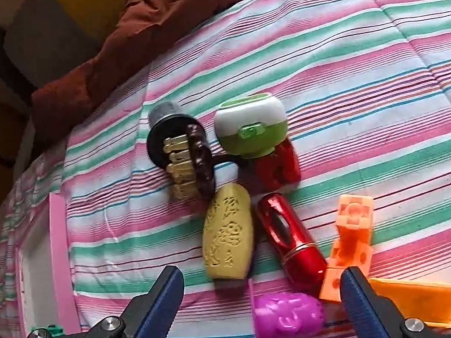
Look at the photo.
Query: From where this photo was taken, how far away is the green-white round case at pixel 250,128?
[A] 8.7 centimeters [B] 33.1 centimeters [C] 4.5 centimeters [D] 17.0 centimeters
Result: [D] 17.0 centimeters
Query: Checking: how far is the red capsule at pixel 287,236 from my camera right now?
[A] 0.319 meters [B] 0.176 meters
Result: [B] 0.176 meters
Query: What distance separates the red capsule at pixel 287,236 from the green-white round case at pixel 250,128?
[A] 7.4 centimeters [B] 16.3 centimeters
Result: [A] 7.4 centimeters
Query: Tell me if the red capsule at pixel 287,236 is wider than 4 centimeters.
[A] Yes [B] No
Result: [B] No
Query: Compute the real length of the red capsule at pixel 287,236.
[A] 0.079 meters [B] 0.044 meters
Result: [A] 0.079 meters
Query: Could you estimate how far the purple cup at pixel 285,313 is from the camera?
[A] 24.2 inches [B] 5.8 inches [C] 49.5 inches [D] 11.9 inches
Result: [B] 5.8 inches
